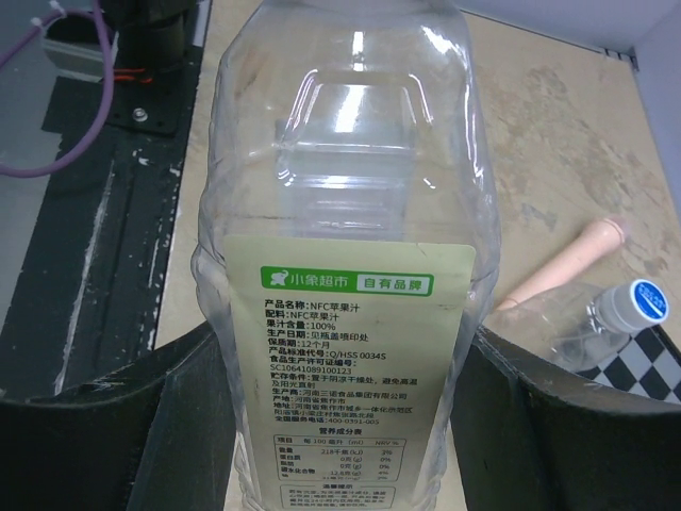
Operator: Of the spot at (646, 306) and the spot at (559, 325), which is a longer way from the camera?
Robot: the spot at (559, 325)
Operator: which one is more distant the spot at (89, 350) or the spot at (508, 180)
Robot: the spot at (508, 180)
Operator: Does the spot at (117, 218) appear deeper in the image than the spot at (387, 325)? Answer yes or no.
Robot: yes
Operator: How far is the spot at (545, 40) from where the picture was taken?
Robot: roughly 68.9 centimeters
